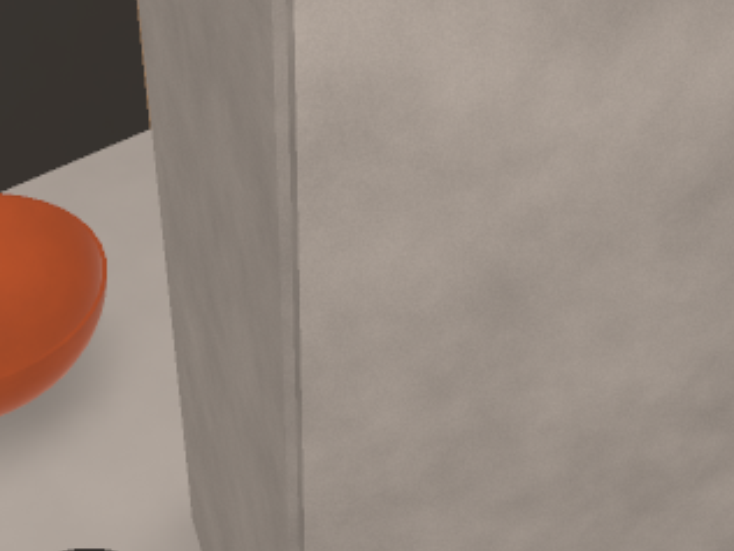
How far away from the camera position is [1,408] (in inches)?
28.76

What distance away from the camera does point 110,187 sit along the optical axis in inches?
38.54

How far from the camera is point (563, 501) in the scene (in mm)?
432

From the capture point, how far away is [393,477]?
15.48 inches

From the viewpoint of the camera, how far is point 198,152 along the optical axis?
0.429 m
